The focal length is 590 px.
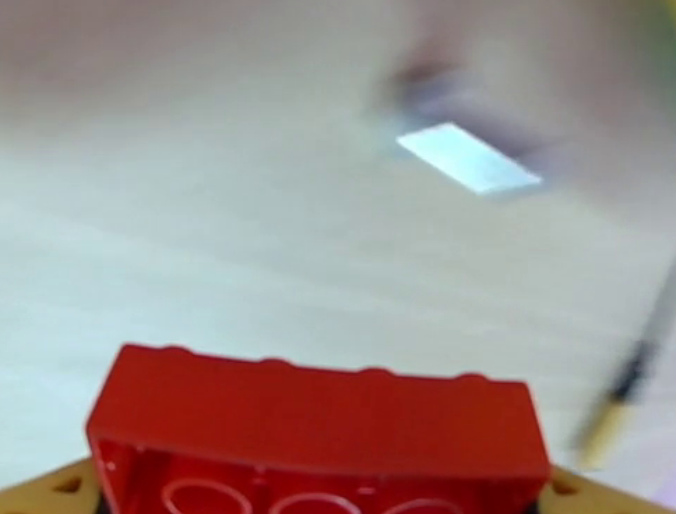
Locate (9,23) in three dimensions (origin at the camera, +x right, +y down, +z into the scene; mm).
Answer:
(-71, -49, 104)

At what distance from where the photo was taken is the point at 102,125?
0.127 m

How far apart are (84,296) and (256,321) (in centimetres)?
5.3

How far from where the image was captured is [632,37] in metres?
0.198

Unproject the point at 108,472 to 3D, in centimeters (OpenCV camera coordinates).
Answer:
(-3.1, 3.0, 7.2)

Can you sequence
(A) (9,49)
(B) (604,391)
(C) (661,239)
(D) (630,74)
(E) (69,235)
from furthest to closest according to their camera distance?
(B) (604,391) → (C) (661,239) → (D) (630,74) → (E) (69,235) → (A) (9,49)

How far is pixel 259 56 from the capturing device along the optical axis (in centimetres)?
13.7

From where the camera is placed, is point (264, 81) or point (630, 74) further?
point (630, 74)

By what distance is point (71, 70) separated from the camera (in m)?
0.117

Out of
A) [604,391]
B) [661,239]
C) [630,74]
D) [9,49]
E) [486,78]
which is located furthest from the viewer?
[604,391]

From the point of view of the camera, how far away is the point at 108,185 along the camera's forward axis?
0.441ft

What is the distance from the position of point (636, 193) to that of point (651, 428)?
1.014 ft

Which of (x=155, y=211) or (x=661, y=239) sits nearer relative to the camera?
(x=155, y=211)

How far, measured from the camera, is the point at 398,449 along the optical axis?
0.244 feet

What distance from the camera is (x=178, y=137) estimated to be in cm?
13.7

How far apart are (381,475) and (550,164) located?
0.165 metres

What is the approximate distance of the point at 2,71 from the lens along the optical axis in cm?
10.9

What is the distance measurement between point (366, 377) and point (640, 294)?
0.271 meters

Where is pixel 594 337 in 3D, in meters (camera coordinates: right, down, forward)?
(0.138, 0.045, 0.292)

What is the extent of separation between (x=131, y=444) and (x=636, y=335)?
327 millimetres

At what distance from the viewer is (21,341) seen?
142mm

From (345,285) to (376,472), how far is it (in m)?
0.117

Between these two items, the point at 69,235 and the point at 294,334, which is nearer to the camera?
the point at 69,235
